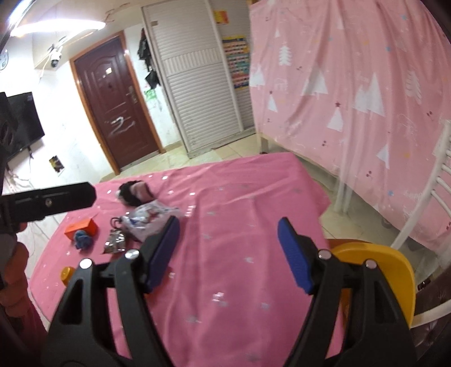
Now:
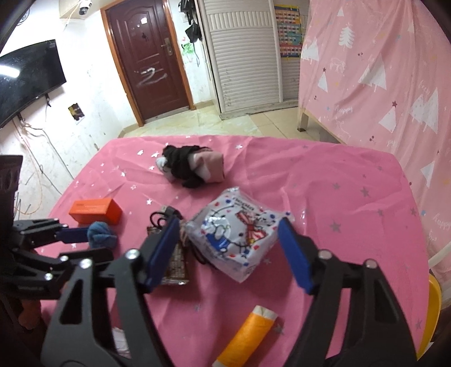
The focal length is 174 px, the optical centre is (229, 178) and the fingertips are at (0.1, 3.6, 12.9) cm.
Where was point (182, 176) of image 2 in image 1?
[128, 199]
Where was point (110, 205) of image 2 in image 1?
[90, 222]
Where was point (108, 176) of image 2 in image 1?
[88, 210]
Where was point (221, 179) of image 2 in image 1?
[149, 198]
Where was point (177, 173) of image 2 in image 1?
[126, 198]
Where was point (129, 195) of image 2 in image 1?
[102, 217]
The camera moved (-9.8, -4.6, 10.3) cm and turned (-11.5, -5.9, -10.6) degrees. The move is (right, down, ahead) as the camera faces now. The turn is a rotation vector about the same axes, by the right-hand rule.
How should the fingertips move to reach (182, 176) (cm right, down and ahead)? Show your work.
Same point in image 1: (128, 199)
Lens distortion: too large to triangulate
Depth by eye ≈ 18.4 cm
Right of the camera = (x - centre x) · depth / focal length = (182 - 229) · 18.4 / 174 = -5.0 cm
Down from the camera = (y - centre y) · depth / focal length = (176 - 178) · 18.4 / 174 = -0.2 cm
From the fingertips = (right, down, depth) - fingertips = (-5.0, -0.2, 18.4) - (0.1, 3.6, 12.9) = (-5.1, -3.8, 5.5) cm
Between the fingers? no
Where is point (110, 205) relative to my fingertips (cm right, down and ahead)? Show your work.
Same point in image 1: (90, 222)
Lens distortion: too large to triangulate
Depth by eye ≈ 16.5 cm
Right of the camera ≈ -13.6 cm
Down from the camera ≈ 3.2 cm
From the fingertips = (right, down, depth) - fingertips = (-13.6, 3.2, 16.5) - (0.1, 3.6, 12.9) = (-13.7, -0.4, 3.6) cm
Between the fingers? no
